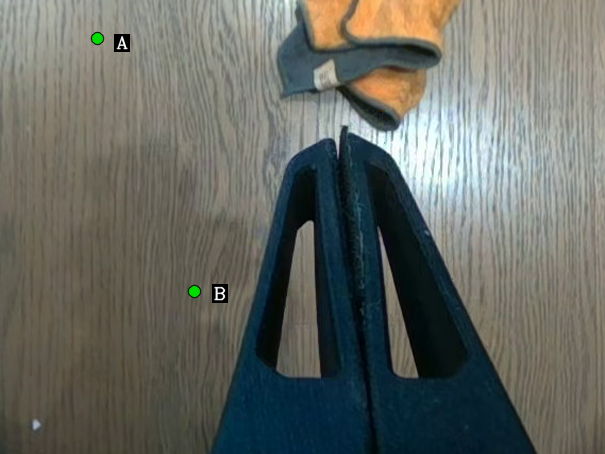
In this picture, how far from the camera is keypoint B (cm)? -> 57.5 cm
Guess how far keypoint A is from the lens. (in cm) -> 55.6 cm
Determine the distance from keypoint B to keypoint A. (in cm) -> 22.6 cm
